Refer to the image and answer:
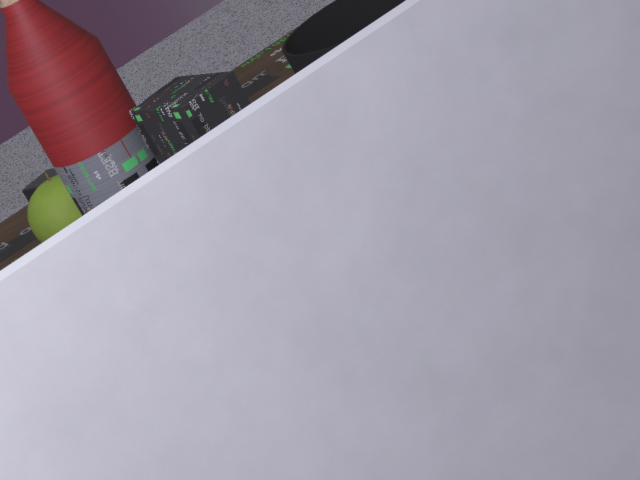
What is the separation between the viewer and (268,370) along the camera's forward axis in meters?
1.468

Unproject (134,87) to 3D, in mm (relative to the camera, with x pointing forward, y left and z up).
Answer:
(6417, 545, 448)

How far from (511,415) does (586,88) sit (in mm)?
238

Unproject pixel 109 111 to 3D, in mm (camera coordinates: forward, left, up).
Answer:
(1835, 177, 108)

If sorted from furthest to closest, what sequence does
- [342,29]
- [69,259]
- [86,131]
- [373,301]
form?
[342,29] → [86,131] → [373,301] → [69,259]

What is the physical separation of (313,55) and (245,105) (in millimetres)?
243

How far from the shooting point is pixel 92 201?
1.858 m

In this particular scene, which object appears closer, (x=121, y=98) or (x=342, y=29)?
(x=121, y=98)

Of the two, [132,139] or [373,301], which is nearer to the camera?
[373,301]

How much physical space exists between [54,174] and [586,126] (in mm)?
894

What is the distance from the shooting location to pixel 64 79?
181.5cm

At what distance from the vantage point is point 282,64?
2432mm

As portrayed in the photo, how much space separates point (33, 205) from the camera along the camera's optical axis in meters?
2.153

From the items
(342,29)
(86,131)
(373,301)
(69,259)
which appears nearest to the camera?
(69,259)

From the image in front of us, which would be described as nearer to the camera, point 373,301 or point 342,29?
point 373,301

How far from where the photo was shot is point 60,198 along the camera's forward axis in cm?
213.9

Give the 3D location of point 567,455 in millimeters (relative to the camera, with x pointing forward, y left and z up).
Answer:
(1578, -179, -156)

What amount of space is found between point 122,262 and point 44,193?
0.751m

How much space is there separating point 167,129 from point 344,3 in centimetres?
40.8

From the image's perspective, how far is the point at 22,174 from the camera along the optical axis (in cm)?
615.0

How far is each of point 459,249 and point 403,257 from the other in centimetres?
4.4

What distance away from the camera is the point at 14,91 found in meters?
1.834

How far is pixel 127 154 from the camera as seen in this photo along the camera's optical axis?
184.5cm
